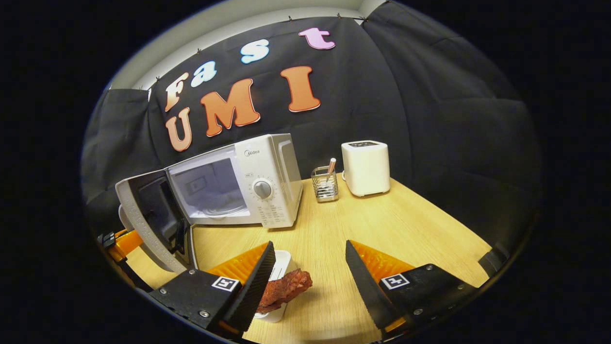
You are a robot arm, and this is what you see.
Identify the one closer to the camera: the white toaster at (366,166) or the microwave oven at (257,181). microwave oven
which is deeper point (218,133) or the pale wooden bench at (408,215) point (218,133)
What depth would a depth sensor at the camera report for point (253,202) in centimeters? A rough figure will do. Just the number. 34
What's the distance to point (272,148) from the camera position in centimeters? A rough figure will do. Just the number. 31
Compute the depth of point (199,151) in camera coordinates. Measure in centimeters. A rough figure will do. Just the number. 77
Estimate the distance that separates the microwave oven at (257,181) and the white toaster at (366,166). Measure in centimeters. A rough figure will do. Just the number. 28
